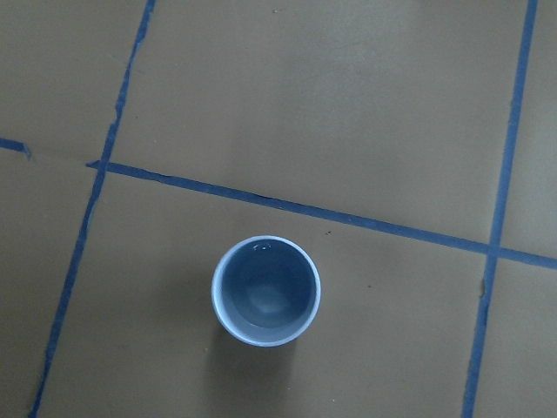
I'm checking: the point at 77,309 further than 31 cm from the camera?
yes
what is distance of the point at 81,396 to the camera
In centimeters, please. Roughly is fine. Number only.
39
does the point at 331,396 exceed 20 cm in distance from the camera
yes
